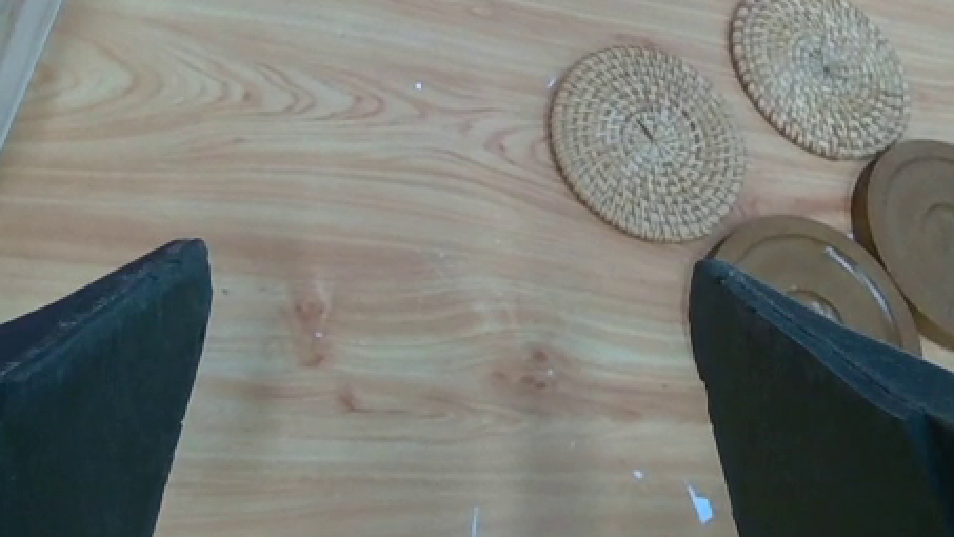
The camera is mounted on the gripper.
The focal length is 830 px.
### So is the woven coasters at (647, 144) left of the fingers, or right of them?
Right.

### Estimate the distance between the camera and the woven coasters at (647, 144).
Approximately 38 centimetres.

